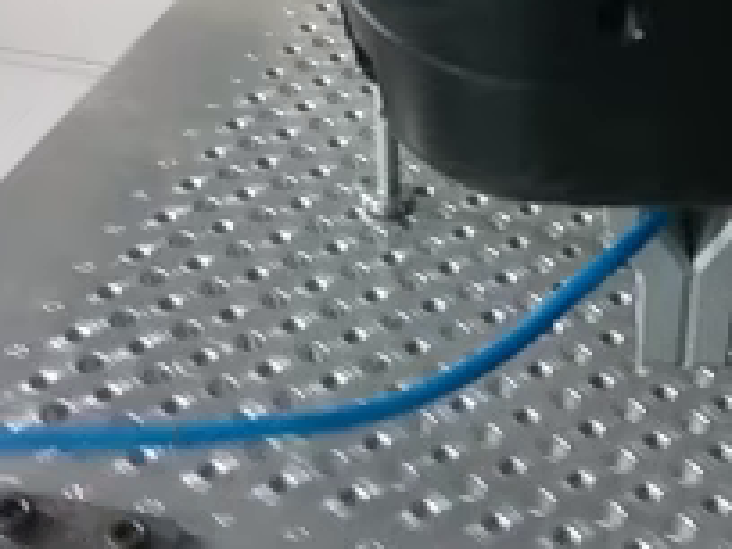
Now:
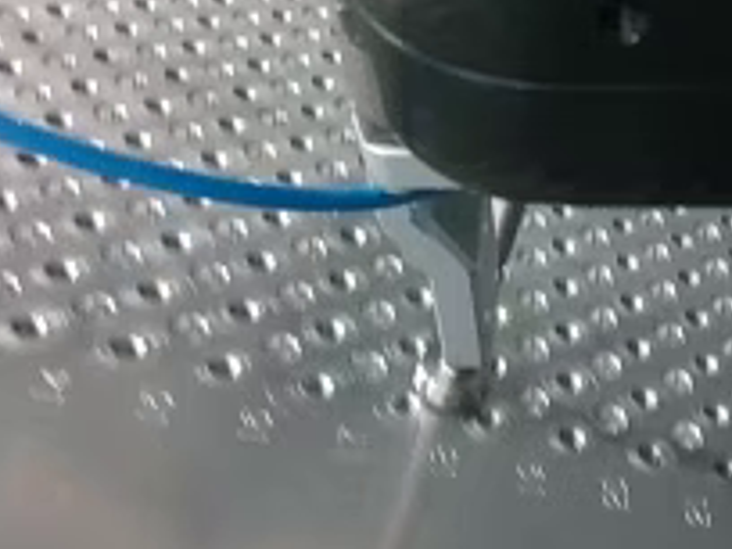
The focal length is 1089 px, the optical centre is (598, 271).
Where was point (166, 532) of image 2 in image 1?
out of view
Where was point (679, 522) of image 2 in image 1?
out of view
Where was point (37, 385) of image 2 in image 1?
out of view
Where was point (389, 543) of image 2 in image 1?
out of view
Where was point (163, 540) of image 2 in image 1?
out of view
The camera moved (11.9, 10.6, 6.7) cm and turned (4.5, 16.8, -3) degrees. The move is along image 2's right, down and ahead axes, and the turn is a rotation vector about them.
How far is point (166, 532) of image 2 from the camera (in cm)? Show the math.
Match in image 1: out of view, so can't triangulate
Depth by eye ≈ 20.2 cm
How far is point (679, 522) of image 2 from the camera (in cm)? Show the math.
Match in image 1: out of view, so can't triangulate
Depth by eye ≈ 24.7 cm
